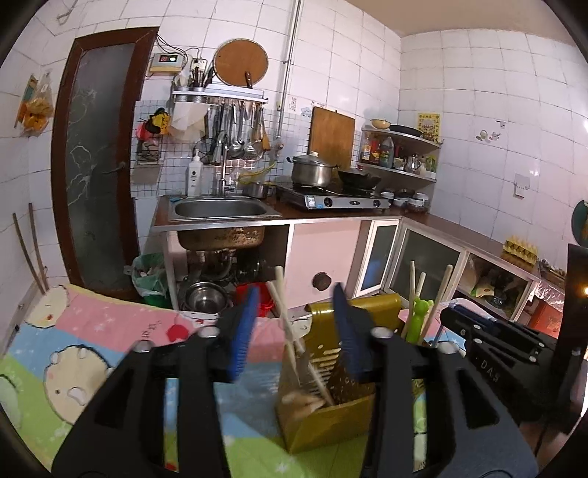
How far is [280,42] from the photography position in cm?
118.7

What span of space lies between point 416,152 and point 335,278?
138.1cm

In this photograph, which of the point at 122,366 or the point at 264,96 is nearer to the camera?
the point at 122,366

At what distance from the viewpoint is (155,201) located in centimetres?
121.0

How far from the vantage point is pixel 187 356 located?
0.206 feet

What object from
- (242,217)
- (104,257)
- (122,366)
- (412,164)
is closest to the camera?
(122,366)

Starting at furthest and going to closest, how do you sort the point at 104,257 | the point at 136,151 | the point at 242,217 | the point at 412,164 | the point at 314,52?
the point at 412,164 > the point at 314,52 > the point at 104,257 > the point at 136,151 > the point at 242,217

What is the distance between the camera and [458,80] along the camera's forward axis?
1.296 m

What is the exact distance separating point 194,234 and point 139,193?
0.600 metres

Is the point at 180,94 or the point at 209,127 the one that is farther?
the point at 209,127

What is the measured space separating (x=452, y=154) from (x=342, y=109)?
41.35 inches

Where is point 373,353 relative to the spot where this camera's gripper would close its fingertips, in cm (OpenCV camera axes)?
(2.8, 0.7, -6.3)

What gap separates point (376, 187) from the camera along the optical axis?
2.054 metres

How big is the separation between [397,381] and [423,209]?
2029 millimetres

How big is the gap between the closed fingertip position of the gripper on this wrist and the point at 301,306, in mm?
1333

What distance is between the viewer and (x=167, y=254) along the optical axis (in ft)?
2.706

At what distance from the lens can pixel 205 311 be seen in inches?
42.87

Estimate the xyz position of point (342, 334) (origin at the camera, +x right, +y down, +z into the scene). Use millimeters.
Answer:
(19, 39, 81)

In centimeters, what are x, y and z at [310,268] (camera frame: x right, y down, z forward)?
(9.4, 19.8, 131.4)

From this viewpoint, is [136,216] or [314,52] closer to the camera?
[136,216]

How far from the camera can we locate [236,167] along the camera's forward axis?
53.56 inches

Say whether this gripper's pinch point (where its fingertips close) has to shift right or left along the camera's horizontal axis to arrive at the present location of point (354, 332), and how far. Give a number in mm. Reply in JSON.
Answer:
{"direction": "right", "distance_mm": 23}

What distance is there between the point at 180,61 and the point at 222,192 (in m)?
0.895

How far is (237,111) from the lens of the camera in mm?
1226

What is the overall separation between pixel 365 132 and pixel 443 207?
97.7 cm

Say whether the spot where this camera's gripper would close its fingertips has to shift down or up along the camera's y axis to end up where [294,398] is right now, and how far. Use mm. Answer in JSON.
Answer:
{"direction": "down", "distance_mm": 106}

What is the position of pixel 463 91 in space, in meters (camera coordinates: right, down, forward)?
(1.511, -1.273, 1.296)
